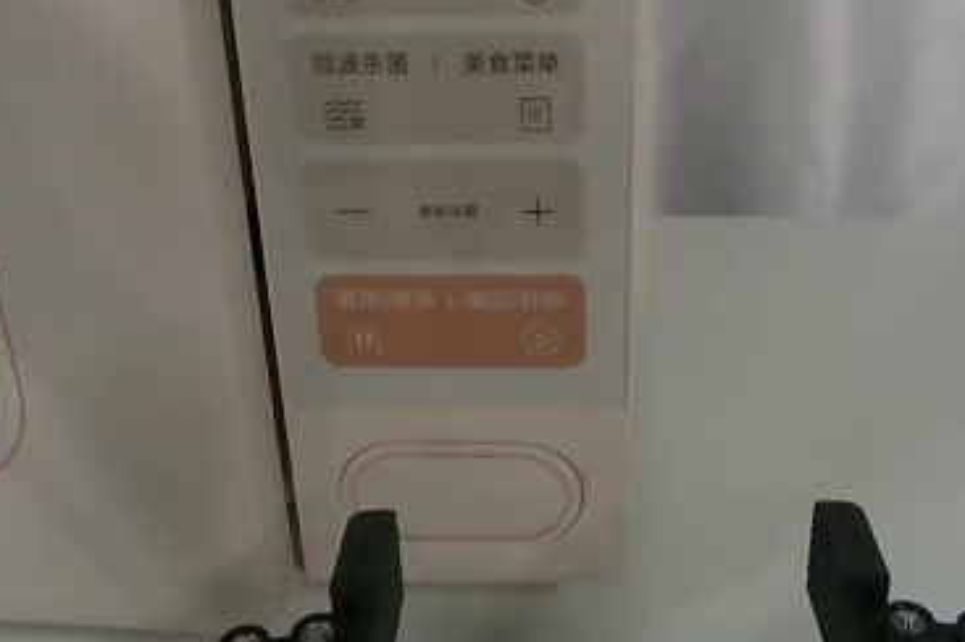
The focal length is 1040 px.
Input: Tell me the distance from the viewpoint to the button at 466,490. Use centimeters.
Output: Roughly 25 cm.
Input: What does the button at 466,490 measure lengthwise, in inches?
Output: Looks like 2 in.
